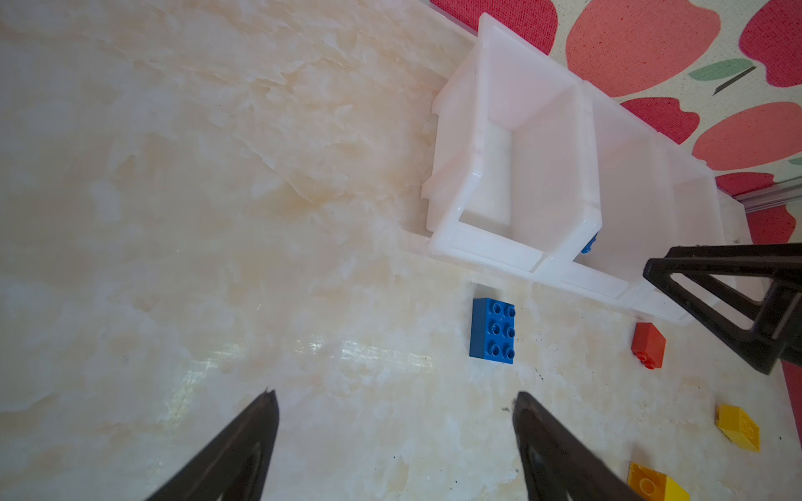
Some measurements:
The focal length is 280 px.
Input: Relative to the blue lego at column 494, row 314, is the gripper positioned on the left or the right in this image?
Output: left
Input: When the blue lego at column 494, row 314 is moved to the small red brick at column 647, row 341, does it go right or left in the photo?
Output: right
Input: Would moving the gripper ahead by 3 in leave its fingertips short of the blue lego at column 494, row 314?
Output: Yes
